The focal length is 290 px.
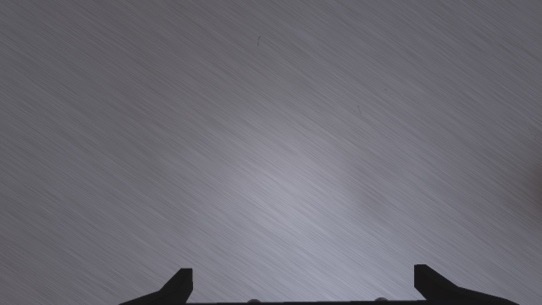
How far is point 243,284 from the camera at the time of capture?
155 millimetres

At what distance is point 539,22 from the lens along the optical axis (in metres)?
0.15

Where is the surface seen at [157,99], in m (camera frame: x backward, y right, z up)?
(-0.152, -0.059, 0.028)

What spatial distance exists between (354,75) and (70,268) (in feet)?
0.59

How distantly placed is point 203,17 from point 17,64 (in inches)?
3.93

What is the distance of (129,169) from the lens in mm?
153

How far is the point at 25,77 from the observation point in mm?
151

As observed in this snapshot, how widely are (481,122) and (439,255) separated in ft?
0.24

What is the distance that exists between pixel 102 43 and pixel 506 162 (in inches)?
8.66

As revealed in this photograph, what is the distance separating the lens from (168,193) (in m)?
0.15

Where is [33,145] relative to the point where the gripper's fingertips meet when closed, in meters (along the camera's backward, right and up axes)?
(-0.026, -0.138, 0.058)

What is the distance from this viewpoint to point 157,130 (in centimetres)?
15.3

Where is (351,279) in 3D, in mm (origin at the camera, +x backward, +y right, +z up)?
(-155, 43, -67)

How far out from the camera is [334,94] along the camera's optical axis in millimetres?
152

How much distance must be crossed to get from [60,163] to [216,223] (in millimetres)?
87

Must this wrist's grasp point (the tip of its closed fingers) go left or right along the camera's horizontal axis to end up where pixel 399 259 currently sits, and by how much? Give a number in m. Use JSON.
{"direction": "right", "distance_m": 0.054}

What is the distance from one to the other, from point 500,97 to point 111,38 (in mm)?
205

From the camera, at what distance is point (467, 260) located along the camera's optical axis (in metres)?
0.15

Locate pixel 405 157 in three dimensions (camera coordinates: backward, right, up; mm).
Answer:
(-153, 71, -2)

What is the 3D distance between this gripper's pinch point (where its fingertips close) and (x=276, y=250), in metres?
0.03

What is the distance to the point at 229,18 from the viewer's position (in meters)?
0.15
